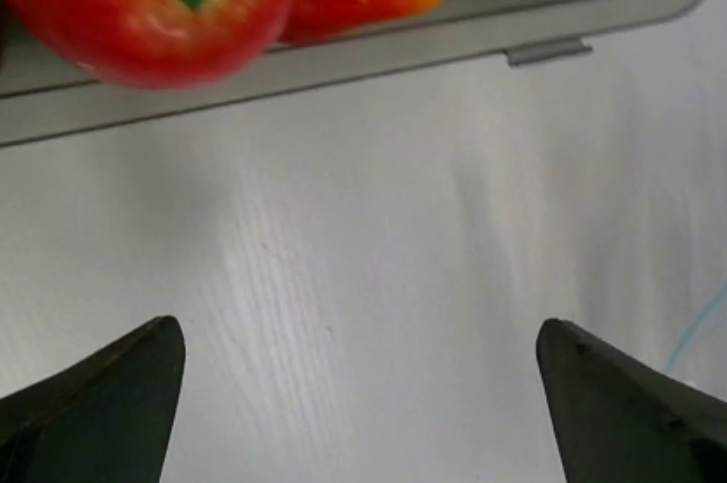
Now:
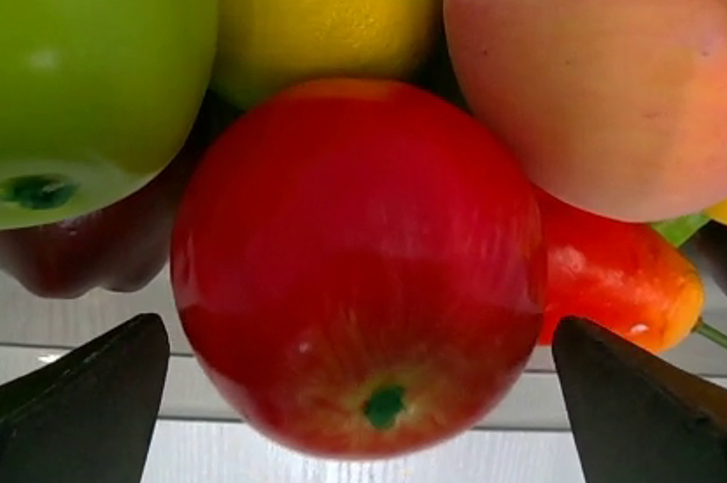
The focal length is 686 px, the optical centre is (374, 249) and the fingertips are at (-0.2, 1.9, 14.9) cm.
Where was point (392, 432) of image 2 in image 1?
[207, 13]
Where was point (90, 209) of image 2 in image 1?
out of view
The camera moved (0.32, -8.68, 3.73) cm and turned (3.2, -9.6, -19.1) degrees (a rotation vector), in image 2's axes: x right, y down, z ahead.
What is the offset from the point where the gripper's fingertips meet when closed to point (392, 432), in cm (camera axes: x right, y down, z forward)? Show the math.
Same point in image 1: (207, 13)
Lens distortion: small
With the camera's turn undone = (207, 13) rotated by (-3.2, 9.6, 19.1) degrees = (401, 37)
Parallax in y = 37 - 432 = -395 px
Pixels from centre = 37 - 249 = -212 px
Depth = (focal length * move down - pixels from centre * move ahead) / parallax = (686 * (-8.68) - (-212) * 3.73) / (-395) = (-5954.48 - (-790.76)) / (-395) = -5163.72 / (-395) = 13.1 cm
Right of the camera = (x - centre x) * depth / focal length = (392 - 374) * 13.1 / 686 = 0.3 cm
Down from the camera = (y - centre y) * depth / focal length = (432 - 249) * 13.1 / 686 = 3.5 cm
Offset = (right, down, depth) - fingertips = (0.3, 3.5, 13.1) - (-0.2, 1.9, 14.9) = (0.5, 1.6, -1.8) cm
Between the fingers? yes
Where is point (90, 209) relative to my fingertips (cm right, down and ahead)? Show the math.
Same point in image 1: out of view, so can't triangulate
Estimated depth ~ 13.5 cm
Right of the camera = (x - centre x) * depth / focal length = (90 - 374) * 13.5 / 686 = -5.6 cm
Down from the camera = (y - centre y) * depth / focal length = (209 - 249) * 13.5 / 686 = -0.8 cm
Offset = (right, down, depth) - fingertips = (-5.6, -0.8, 13.5) - (-0.2, 1.9, 14.9) = (-5.4, -2.7, -1.4) cm
Between the fingers? no
